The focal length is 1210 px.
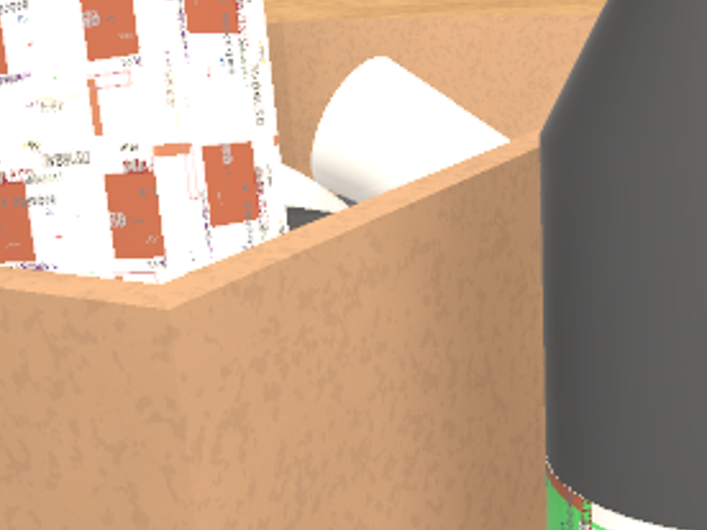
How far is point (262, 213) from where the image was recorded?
13.43 inches

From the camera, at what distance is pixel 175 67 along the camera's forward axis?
0.312 metres

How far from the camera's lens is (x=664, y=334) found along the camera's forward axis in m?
0.241

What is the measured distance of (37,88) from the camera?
0.323 meters

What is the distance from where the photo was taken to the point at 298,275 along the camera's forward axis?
0.771 ft

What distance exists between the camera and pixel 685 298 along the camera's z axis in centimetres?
23.7
